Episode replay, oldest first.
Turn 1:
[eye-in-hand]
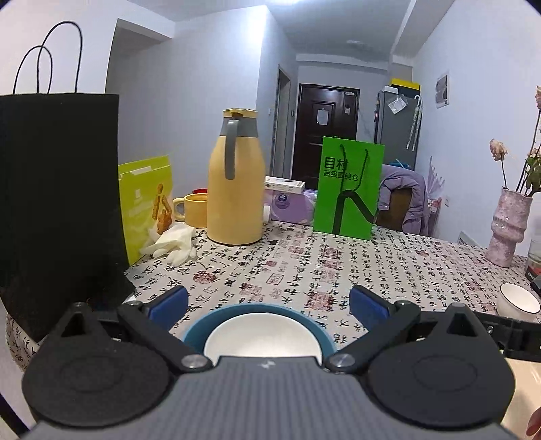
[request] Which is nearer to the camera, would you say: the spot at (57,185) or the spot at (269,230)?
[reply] The spot at (57,185).
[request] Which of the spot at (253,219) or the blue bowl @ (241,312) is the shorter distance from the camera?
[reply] The blue bowl @ (241,312).
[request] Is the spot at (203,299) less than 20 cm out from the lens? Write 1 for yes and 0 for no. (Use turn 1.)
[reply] 0
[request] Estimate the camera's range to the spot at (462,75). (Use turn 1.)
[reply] ~134.2 cm.
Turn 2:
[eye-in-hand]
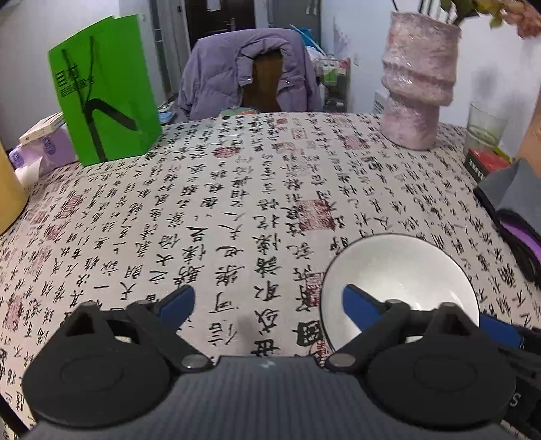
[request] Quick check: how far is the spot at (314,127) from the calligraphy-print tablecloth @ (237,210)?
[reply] ~26.1 cm.
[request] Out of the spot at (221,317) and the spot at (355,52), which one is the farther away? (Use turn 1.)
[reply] The spot at (355,52).
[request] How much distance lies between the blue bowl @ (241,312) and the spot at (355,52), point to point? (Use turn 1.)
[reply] ~481.5 cm.
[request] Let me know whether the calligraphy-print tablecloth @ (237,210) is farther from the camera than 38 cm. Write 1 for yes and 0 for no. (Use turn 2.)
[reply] 0
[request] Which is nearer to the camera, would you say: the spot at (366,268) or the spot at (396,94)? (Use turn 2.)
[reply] The spot at (366,268).
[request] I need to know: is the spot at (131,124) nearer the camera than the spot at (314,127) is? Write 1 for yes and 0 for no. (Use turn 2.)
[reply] 1
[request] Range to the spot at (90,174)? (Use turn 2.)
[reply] ~39.1 cm.
